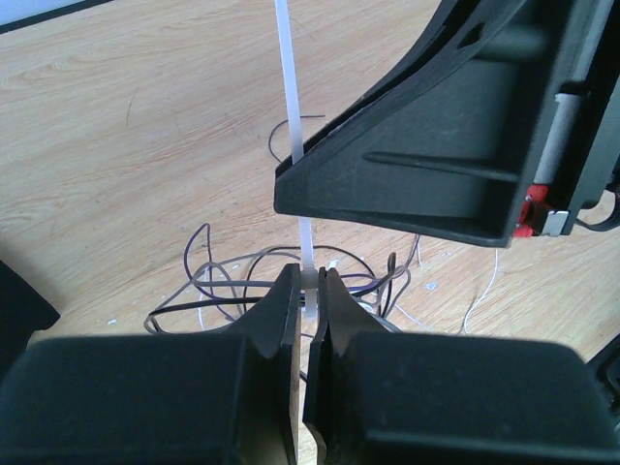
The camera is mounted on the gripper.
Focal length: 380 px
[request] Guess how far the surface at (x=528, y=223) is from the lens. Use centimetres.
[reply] 13.0 centimetres.
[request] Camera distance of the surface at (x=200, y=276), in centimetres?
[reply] 40.2 centimetres.
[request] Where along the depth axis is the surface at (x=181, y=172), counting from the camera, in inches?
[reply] 17.2 inches.
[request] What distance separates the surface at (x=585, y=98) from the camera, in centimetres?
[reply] 11.5 centimetres.
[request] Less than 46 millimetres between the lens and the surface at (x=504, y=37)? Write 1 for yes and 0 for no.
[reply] 0
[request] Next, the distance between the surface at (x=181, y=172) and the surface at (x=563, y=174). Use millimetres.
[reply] 392 millimetres.
